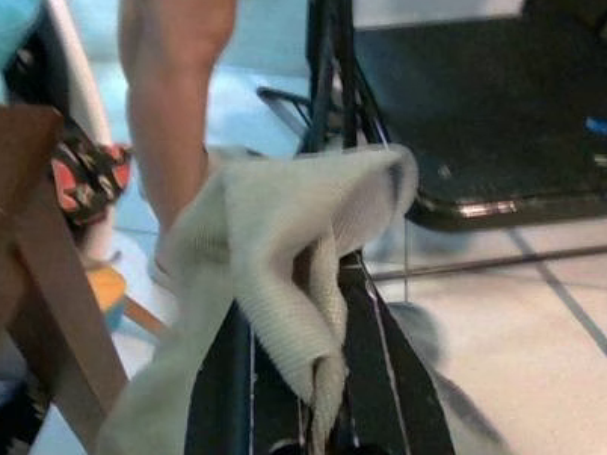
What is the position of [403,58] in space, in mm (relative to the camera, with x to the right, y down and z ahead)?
(147, -248, 896)

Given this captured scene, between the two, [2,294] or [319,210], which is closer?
[319,210]

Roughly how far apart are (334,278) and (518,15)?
39.83 inches

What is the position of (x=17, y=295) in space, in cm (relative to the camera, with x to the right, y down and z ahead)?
(-16.3, 3.9, 34.4)

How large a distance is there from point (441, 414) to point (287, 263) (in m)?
0.025

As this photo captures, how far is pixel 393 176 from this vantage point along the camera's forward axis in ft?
0.320

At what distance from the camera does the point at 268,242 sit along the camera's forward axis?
0.080 m

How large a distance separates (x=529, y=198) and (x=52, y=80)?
0.541 metres

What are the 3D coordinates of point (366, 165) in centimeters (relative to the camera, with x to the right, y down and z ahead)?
(0.9, -1.0, 9.4)

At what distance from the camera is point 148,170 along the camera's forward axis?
94.4cm

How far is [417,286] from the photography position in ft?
3.621

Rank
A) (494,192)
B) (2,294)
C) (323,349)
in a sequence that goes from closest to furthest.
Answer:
1. (323,349)
2. (2,294)
3. (494,192)

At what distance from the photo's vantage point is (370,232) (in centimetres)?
9.5

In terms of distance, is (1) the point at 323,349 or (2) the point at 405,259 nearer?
(1) the point at 323,349

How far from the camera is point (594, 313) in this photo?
107.5 centimetres

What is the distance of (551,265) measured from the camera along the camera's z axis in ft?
3.756

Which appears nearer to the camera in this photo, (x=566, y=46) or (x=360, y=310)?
(x=360, y=310)

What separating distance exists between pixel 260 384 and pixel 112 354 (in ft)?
1.548

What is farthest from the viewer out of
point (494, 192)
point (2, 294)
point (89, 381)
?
point (494, 192)

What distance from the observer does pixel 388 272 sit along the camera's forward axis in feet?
3.659

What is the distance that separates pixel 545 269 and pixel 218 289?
44.24 inches

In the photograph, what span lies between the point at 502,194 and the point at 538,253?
45.9cm

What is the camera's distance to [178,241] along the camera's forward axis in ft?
0.394
